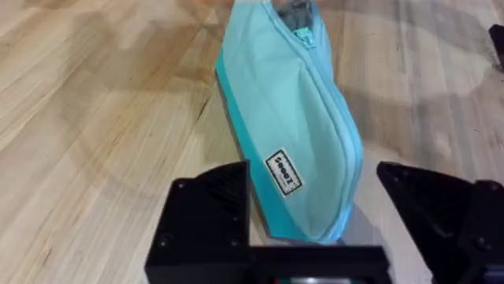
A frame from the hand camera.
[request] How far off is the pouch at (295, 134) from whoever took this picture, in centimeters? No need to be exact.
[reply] 22 centimeters
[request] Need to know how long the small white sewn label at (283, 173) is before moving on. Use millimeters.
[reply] 32 millimeters
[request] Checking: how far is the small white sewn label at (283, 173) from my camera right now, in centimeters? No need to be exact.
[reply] 22 centimeters
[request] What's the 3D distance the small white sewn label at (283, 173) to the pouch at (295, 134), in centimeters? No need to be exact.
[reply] 3 centimeters
